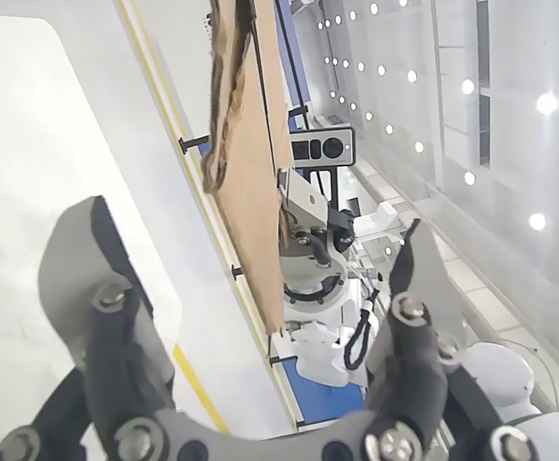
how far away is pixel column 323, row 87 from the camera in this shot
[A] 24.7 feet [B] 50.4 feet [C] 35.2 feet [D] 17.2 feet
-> A
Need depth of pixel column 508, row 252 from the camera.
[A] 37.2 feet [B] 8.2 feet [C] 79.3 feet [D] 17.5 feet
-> D
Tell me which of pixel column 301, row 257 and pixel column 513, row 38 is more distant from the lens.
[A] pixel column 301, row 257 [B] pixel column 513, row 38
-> B
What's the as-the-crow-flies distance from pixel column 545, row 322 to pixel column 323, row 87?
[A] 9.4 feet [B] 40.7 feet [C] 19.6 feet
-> C
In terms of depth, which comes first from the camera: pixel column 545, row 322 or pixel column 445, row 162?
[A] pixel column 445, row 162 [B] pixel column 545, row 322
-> B
